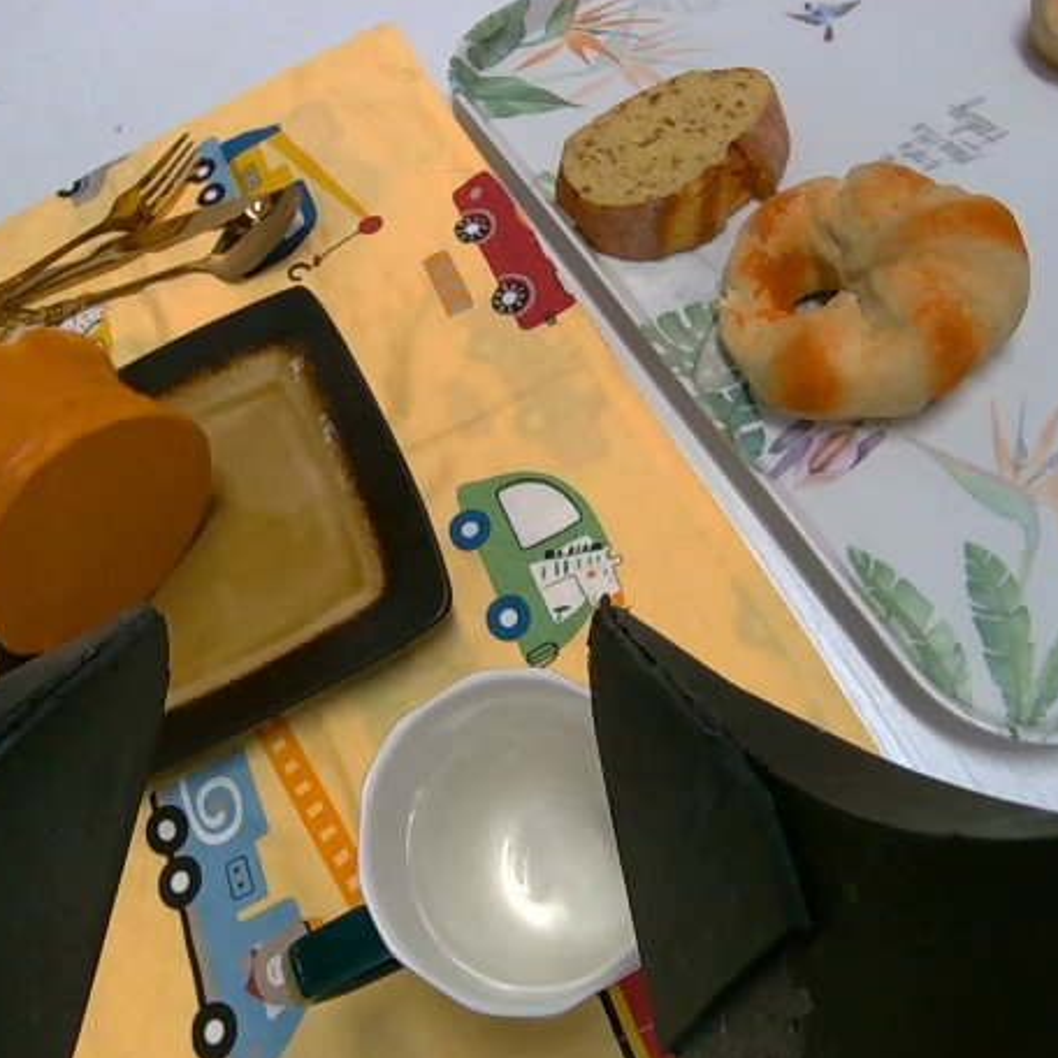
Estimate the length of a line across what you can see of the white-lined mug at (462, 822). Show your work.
Physical size ≈ 7.8 cm
Endpoints: (462, 683), (462, 1003)
Apparent size = 1003 − 683 = 320 px
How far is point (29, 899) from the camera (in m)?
0.093
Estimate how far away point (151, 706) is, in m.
0.140
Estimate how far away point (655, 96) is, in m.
0.427
